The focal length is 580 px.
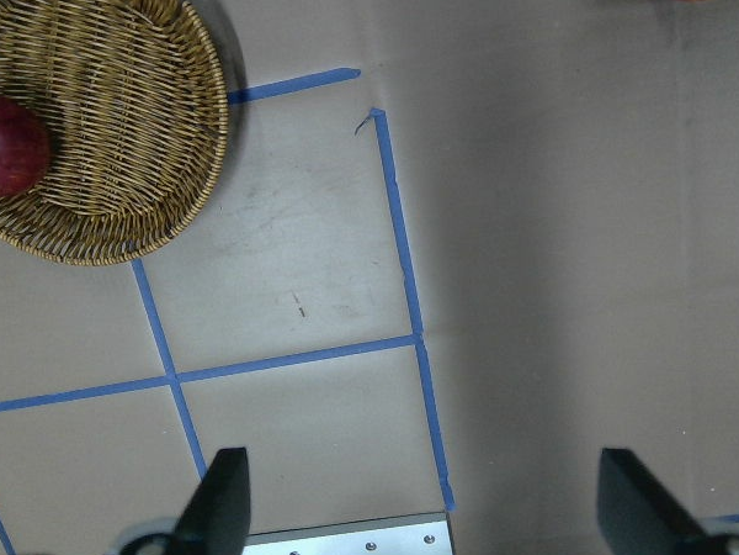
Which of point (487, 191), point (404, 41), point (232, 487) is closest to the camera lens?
point (232, 487)

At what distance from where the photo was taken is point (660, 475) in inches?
22.20

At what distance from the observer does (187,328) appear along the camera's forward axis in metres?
0.532

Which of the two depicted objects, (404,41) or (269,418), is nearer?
(404,41)

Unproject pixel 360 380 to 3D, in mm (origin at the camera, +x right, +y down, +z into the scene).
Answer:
(-9, 97, 543)

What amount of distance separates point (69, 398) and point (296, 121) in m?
0.349

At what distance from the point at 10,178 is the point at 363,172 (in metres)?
0.268

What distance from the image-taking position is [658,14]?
1.434ft

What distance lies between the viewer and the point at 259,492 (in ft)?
1.919

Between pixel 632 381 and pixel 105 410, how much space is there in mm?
504

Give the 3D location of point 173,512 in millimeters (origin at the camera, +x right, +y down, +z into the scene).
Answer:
(-204, 243, 597)

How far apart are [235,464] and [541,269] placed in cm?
41.6

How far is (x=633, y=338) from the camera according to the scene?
521 millimetres

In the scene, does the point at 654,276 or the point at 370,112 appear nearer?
the point at 370,112

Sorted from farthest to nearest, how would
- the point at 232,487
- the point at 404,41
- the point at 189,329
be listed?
the point at 189,329 > the point at 404,41 > the point at 232,487

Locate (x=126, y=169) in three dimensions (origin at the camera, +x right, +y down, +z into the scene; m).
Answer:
(-0.202, -0.090, 0.478)

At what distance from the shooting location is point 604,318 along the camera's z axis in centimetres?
51.6

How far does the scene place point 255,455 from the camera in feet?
1.877

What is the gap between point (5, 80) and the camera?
463 millimetres

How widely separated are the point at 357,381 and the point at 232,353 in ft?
0.395

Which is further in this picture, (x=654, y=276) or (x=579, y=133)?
(x=654, y=276)

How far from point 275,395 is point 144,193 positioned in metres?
0.219

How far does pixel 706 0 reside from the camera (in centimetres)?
43.3
